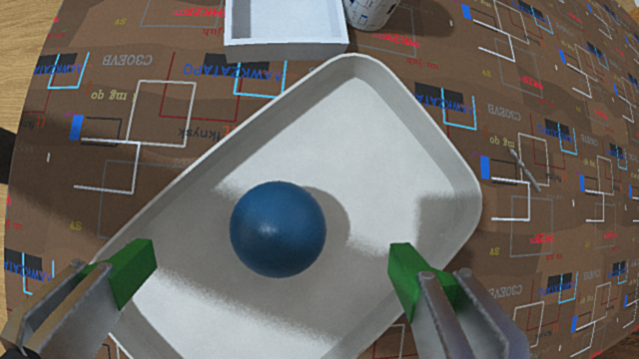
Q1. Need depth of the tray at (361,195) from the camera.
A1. 25.9 centimeters

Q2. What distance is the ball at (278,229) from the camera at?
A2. 17.7 centimeters

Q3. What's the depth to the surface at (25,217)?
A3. 19.9 centimeters

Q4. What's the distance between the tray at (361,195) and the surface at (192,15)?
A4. 23.4 centimeters

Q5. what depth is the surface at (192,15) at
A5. 25.5 centimeters

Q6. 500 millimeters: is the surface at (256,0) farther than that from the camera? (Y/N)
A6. N

